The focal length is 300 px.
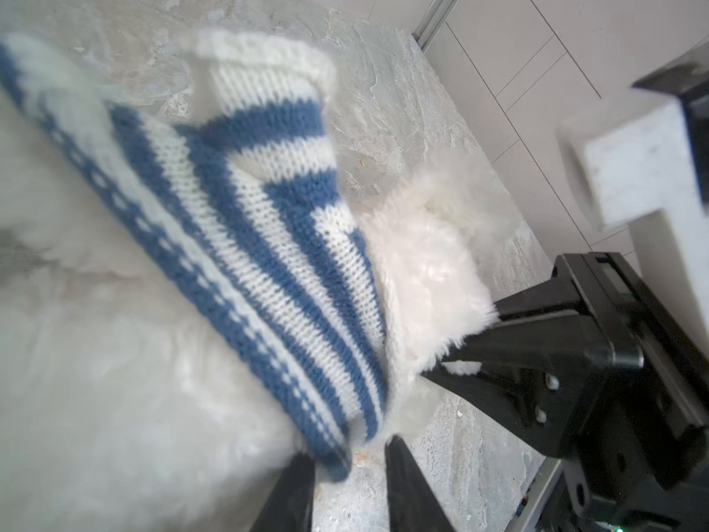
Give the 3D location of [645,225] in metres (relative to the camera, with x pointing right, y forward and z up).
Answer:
(0.095, 0.099, 0.012)

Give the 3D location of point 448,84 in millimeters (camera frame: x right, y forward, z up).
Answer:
(211, 698, 382)

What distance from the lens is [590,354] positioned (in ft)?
0.347

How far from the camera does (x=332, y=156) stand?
81 millimetres

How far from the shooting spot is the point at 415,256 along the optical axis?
0.377ft

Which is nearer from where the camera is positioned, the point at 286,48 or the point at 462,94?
the point at 286,48

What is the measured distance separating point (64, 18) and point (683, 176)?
436mm

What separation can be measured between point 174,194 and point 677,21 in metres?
0.695

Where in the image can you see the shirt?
[262, 231]

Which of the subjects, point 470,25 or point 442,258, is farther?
point 470,25

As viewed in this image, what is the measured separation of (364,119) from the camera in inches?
17.43

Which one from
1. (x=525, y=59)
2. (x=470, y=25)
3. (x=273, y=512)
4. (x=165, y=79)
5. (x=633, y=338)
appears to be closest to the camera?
(x=273, y=512)

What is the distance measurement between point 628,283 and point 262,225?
0.157 meters

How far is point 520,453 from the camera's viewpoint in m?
0.327

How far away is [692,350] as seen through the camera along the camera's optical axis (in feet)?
0.333

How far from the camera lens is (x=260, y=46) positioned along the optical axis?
0.064 metres

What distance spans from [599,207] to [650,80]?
3.4 centimetres

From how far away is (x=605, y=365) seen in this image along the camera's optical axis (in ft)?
0.343
